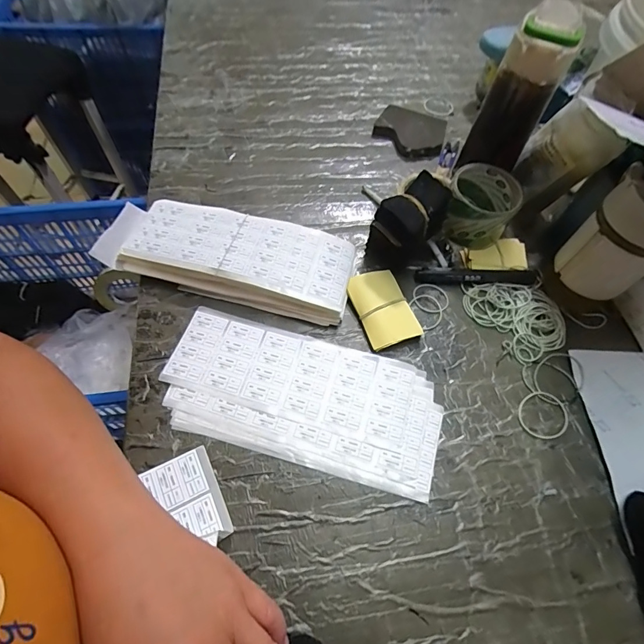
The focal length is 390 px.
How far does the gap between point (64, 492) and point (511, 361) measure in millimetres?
424

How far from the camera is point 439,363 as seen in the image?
428mm

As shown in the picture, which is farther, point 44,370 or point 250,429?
point 250,429

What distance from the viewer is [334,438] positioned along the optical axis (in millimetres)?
380

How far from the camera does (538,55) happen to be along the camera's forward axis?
1.263ft

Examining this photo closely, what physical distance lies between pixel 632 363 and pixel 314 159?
19.03 inches

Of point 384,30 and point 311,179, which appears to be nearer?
point 311,179

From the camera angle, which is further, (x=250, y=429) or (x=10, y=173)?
(x=10, y=173)

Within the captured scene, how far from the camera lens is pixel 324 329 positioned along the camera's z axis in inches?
17.31

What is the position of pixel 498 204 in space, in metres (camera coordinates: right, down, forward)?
(0.225, -0.149, 0.492)

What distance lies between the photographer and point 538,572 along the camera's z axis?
0.337 m

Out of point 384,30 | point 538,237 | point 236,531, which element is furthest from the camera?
point 384,30

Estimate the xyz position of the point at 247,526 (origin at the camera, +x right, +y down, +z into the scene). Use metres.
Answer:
(-0.066, 0.181, 0.342)

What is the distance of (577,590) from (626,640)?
0.148 feet

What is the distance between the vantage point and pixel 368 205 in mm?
533

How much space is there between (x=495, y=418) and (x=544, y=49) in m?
0.370

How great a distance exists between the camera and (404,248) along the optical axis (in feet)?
1.481

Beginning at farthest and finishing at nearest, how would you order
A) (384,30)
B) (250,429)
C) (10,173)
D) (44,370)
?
1. (10,173)
2. (384,30)
3. (250,429)
4. (44,370)

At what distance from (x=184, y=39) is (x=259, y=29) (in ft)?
0.509

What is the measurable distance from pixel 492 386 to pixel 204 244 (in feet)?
1.170

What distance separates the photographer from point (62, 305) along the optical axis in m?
0.892

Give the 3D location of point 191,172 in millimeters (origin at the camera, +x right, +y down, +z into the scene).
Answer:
(-182, -210, 541)

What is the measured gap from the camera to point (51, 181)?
41.04 inches
